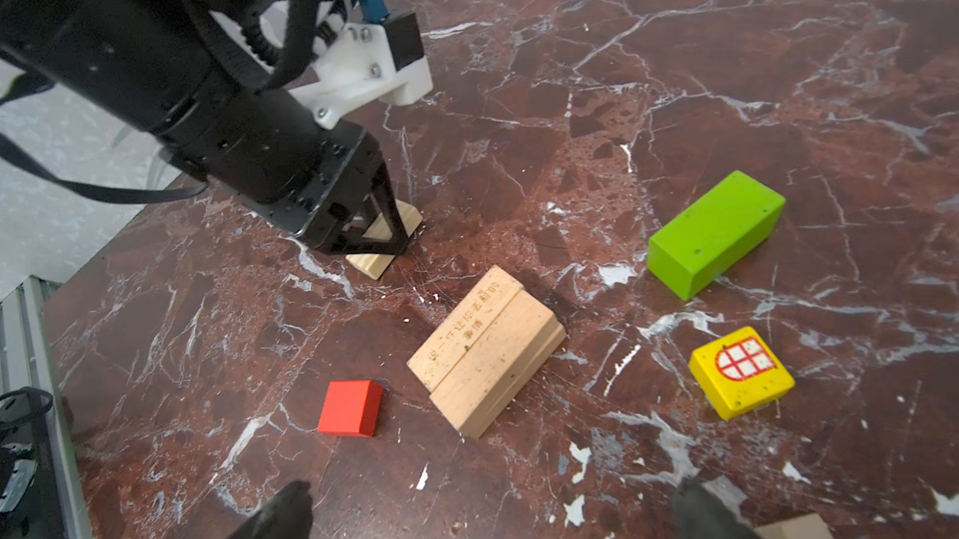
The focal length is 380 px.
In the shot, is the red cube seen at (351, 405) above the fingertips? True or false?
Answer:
True.
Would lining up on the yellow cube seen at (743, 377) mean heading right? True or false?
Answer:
true
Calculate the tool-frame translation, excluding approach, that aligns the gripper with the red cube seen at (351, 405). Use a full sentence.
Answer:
It's 3.2 inches to the left and 3.1 inches down in the gripper's frame.
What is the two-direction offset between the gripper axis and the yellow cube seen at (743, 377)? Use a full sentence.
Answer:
Move the gripper 4.6 inches to the right and 0.9 inches down.
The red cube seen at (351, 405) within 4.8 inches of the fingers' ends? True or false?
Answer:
false
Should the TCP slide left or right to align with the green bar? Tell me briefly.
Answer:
I'm going with right.
